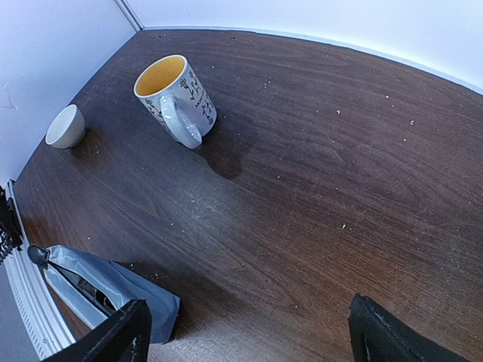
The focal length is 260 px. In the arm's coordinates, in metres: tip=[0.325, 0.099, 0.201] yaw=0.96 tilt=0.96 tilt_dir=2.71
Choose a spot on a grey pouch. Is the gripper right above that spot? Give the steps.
Grey pouch: at (93, 284)
Going straight down, the gripper lands at: (295, 312)
Error right in the picture ~ -0.215 m
Error up in the picture ~ 0.021 m
Picture right, in the arm's axes = (cos(yaw), sin(yaw)) = (cos(0.96), sin(0.96)) = (0.574, 0.819)
Picture up, in the arm's axes = (-sin(yaw), cos(yaw)) = (-0.819, 0.574)
Move = error right * picture right + error up * picture up = -0.215 * (0.574, 0.819) + 0.021 * (-0.819, 0.574) = (-0.141, -0.164) m
Goal = tip + move = (0.325, 0.099) + (-0.141, -0.164) = (0.184, -0.065) m
Distance to move = sqrt((-0.141)**2 + (-0.164)**2) = 0.216 m
Lined up (within 0.02 m)? 0.216 >= 0.02, so no
